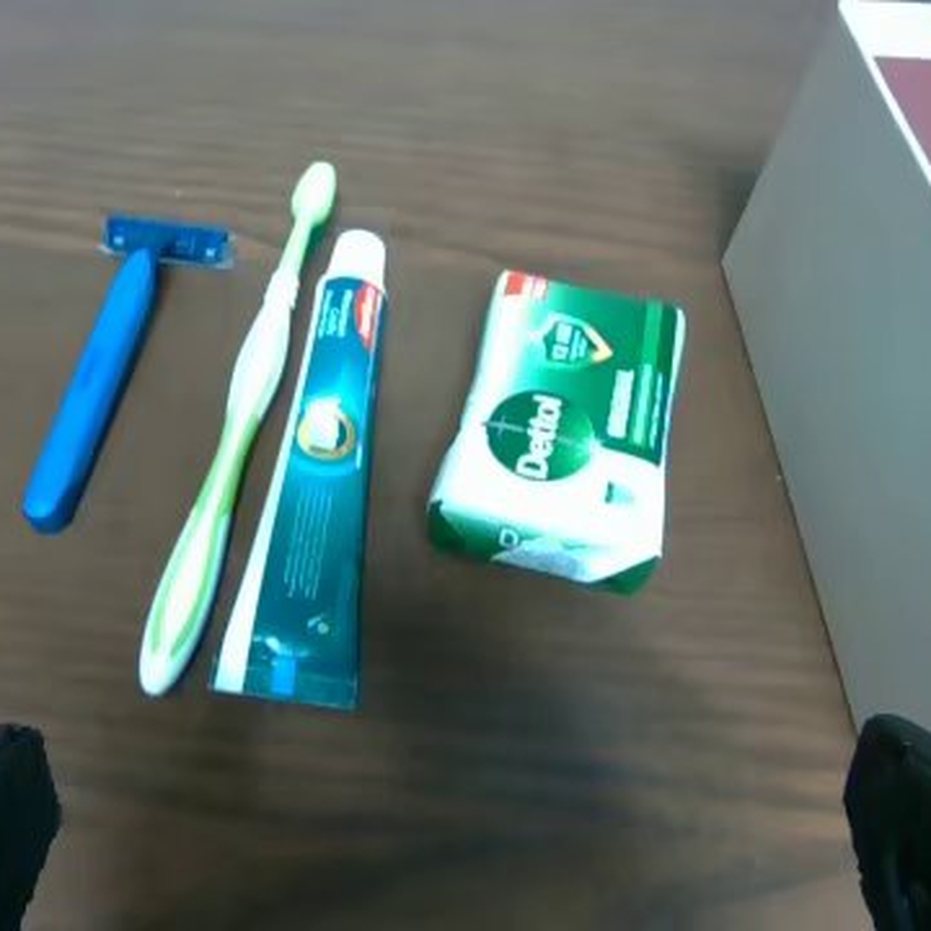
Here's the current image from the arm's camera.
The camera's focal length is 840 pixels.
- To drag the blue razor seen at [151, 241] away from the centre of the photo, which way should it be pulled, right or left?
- left
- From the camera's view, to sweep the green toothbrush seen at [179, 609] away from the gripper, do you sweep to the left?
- yes
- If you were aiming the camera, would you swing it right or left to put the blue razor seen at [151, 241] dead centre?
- left
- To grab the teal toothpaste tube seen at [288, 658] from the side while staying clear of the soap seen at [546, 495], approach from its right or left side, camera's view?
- left
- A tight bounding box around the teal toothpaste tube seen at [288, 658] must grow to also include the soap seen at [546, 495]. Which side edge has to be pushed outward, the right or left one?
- right
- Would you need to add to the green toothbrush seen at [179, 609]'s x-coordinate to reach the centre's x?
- yes
